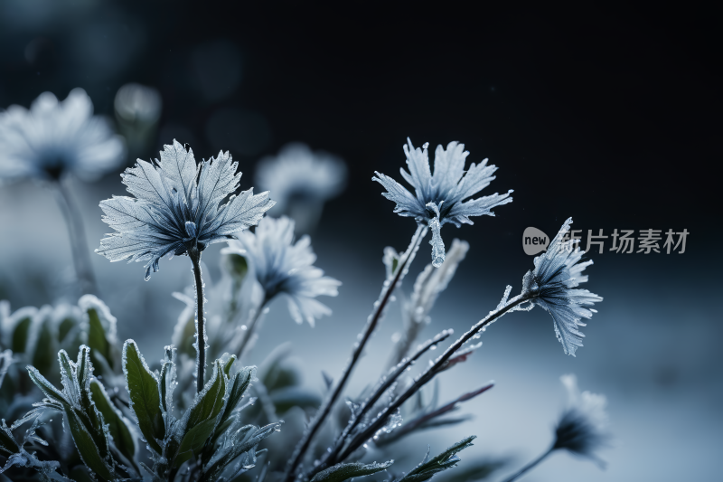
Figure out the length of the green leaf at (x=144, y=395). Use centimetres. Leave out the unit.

2.5

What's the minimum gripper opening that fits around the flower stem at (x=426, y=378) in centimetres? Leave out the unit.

0.2

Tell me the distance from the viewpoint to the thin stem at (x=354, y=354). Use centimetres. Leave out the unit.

16.6

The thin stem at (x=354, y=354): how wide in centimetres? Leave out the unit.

0.2

